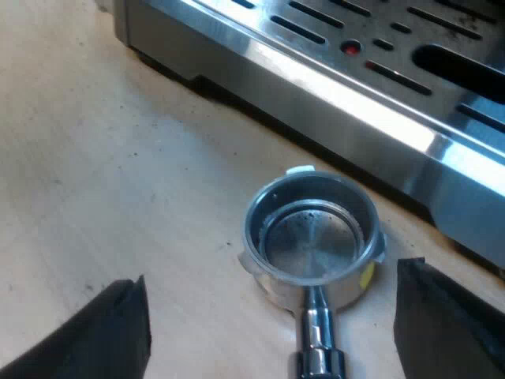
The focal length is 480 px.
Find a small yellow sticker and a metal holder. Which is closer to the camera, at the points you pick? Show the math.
Small yellow sticker: at (367, 274), depth ≈ 20.7 cm
Metal holder: at (314, 241), depth ≈ 23.2 cm
Comparison: 20.7 < 23.2
Closer: small yellow sticker
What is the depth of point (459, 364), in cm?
8.4
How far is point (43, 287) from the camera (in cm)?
24.2
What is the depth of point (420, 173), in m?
0.220
